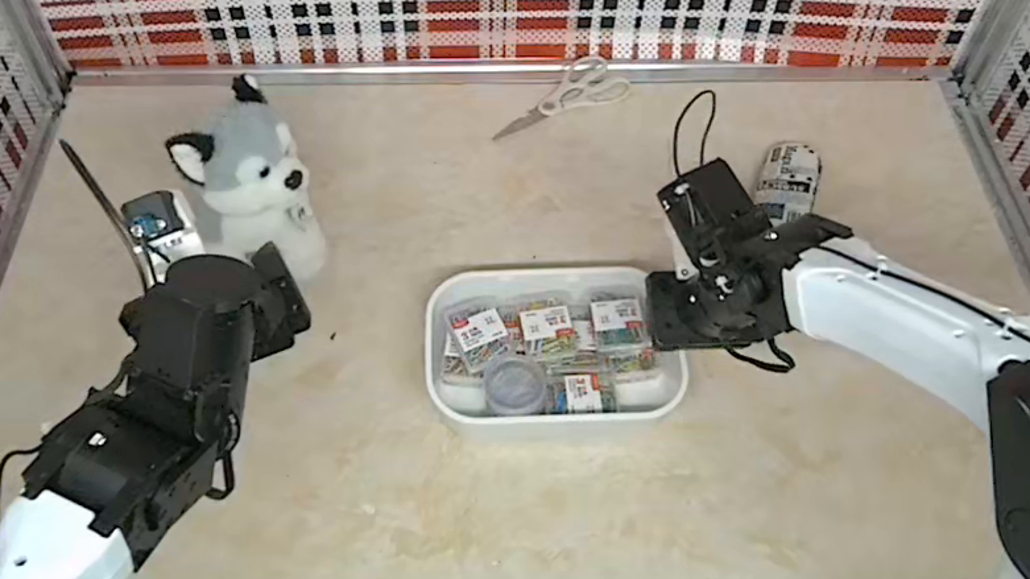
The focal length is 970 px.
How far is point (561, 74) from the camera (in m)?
1.251
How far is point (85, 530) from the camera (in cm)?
50.5
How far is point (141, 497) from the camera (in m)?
0.521
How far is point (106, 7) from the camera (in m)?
1.200
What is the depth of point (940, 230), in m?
1.087
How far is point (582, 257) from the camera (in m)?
1.069
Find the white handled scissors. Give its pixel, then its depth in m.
(586, 79), 1.226 m
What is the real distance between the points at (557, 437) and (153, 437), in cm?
46.1
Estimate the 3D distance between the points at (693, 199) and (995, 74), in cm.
69.5
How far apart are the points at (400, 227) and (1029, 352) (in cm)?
68.9
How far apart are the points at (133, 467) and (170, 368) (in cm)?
5.8
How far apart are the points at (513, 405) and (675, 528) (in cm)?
18.3
